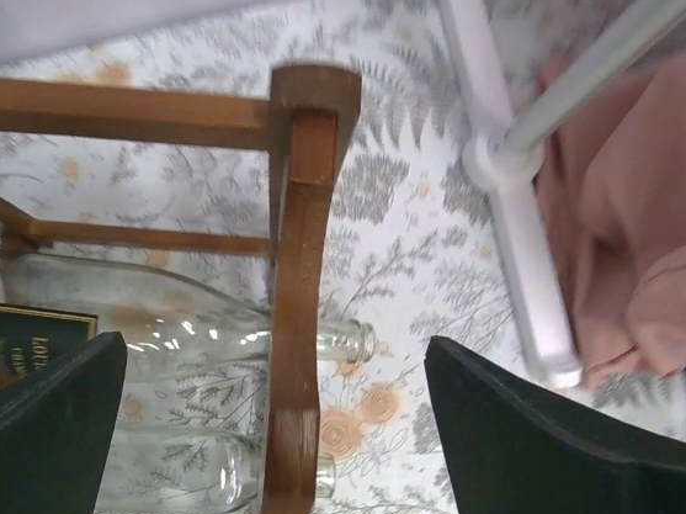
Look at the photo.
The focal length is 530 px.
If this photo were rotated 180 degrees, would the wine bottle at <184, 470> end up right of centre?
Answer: yes
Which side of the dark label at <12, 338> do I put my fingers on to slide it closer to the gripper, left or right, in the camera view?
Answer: left
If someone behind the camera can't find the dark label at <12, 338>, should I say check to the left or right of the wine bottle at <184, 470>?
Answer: left
